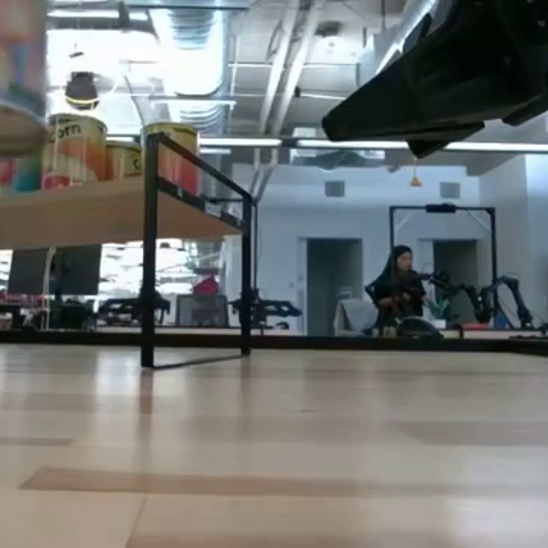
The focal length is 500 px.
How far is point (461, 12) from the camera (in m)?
0.200
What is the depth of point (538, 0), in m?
0.185
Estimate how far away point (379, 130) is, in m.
0.225
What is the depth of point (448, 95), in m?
0.205
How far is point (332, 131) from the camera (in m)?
0.224
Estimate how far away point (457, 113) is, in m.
0.207
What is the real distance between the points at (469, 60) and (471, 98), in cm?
1.9
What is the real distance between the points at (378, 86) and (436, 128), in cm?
4.0
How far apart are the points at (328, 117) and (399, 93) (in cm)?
3.1
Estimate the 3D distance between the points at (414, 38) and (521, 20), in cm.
5.8
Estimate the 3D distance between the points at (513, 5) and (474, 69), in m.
0.027
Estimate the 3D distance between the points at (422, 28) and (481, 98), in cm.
5.5
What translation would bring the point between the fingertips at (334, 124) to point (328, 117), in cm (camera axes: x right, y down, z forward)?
-0.2, -0.3, 0.2
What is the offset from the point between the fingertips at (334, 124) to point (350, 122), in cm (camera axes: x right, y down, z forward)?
0.5, 0.1, -0.7
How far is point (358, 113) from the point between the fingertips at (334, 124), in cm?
1.2
